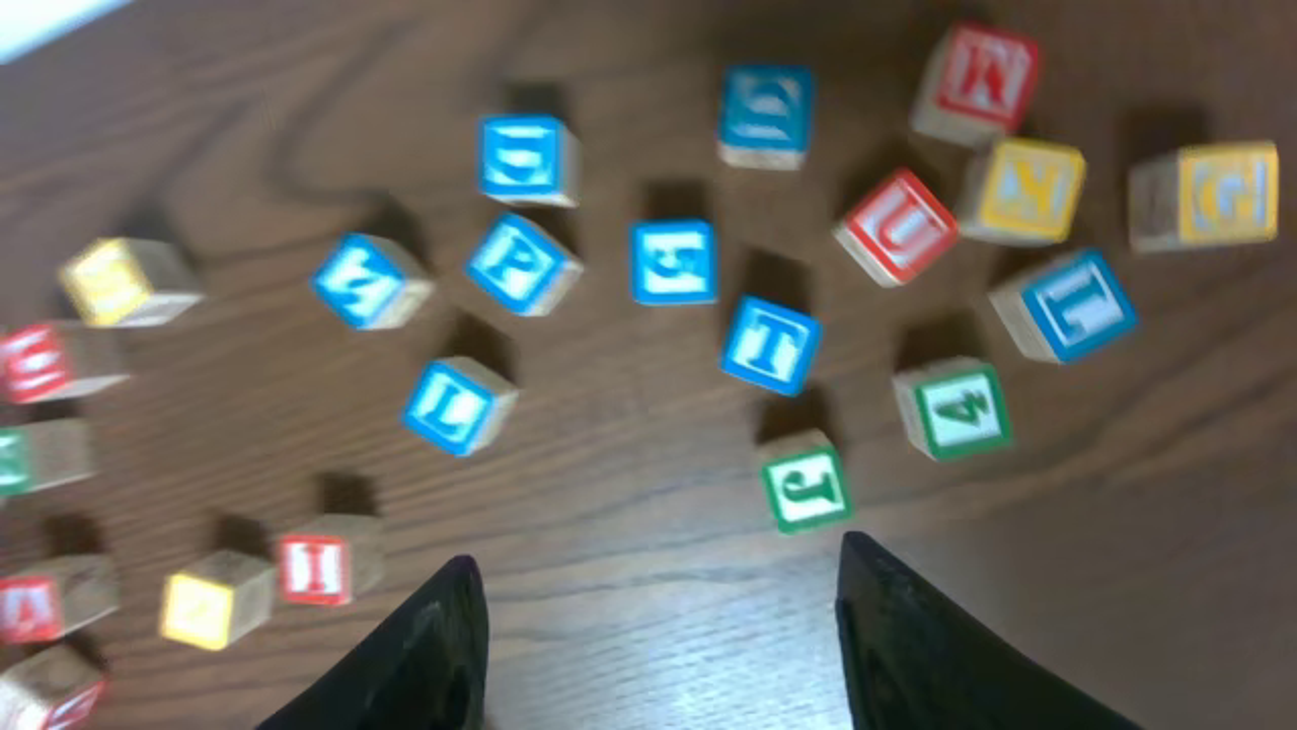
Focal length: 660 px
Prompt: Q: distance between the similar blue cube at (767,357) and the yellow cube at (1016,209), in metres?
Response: 0.103 metres

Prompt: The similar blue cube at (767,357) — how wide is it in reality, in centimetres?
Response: 3.2 centimetres

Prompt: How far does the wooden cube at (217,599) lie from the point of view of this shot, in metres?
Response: 0.288 metres

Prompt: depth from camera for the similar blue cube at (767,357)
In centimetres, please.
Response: 24.8 centimetres

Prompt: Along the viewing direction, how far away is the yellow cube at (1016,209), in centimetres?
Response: 23.3 centimetres

